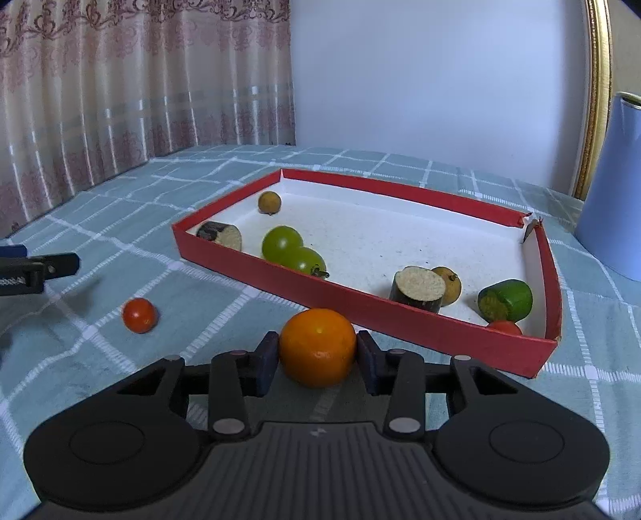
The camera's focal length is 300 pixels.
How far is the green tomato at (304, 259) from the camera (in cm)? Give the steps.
Real span: about 3.0 cm
Endpoints: (285, 253), (325, 266)
Span in the image = sqrt((325 - 285)^2 + (266 - 253)^2) = 42 px
Distance from the camera = focal length * real span / span in the image = 300 * 3.0 / 42 = 21.4 cm
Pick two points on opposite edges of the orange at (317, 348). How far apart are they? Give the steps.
Real span: about 3.7 cm
Endpoints: (317, 308), (317, 387)
Span in the image = 387 - 308 = 79 px
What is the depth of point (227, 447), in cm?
5.0
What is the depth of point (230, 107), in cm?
110.3
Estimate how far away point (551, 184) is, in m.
0.742
